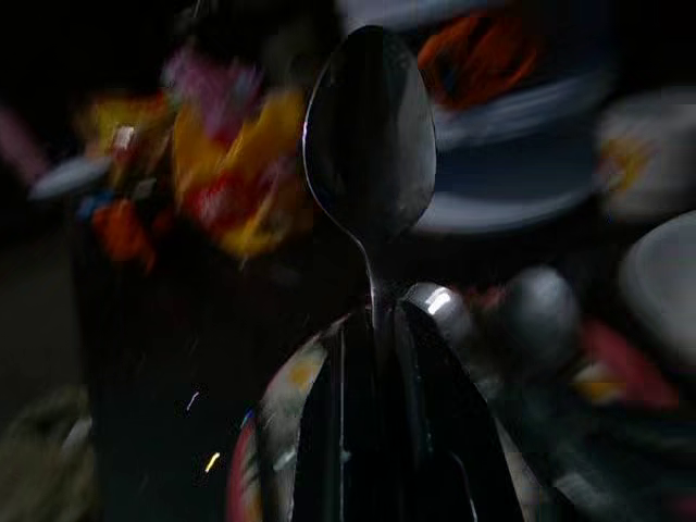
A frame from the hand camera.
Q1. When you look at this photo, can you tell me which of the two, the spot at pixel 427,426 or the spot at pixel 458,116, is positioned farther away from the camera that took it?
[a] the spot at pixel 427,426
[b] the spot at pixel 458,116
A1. b

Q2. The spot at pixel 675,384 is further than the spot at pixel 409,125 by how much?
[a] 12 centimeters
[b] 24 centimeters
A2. a

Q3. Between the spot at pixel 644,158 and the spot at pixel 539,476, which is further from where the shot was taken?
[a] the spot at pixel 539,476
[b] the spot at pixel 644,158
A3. b

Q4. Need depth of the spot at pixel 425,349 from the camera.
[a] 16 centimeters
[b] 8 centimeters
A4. b

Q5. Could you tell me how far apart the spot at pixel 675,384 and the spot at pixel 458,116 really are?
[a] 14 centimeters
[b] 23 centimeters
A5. b

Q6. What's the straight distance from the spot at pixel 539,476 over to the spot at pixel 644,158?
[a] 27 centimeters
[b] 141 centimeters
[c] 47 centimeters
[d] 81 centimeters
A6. a

